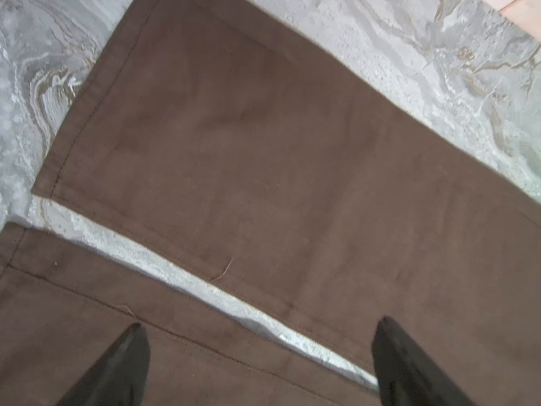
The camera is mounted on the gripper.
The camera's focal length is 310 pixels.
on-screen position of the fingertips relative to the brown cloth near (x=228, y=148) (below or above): Below
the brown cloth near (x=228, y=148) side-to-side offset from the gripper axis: Left: 2.4 centimeters
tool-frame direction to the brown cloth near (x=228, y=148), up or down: Down
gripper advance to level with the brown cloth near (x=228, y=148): 18.2 centimeters
